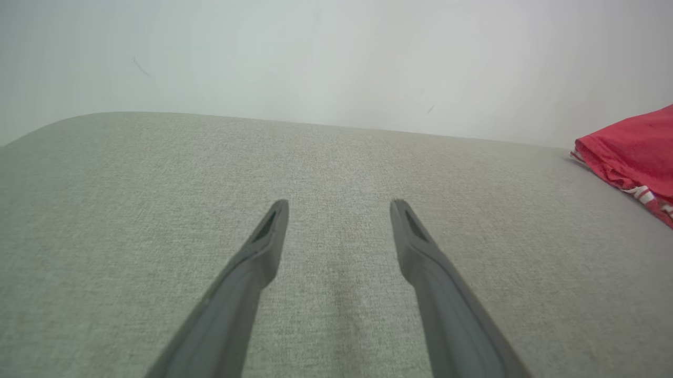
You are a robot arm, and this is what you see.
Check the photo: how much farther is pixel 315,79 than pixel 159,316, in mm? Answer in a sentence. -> Behind pixel 159,316, at a greater camera distance, sits pixel 315,79, by 352 millimeters.
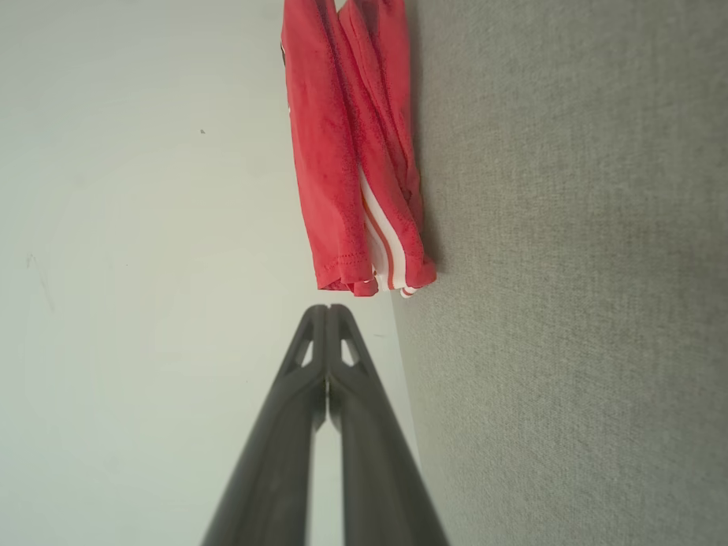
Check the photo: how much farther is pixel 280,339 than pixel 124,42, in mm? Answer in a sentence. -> Behind pixel 124,42, at a greater camera distance, sits pixel 280,339, by 159 millimeters.
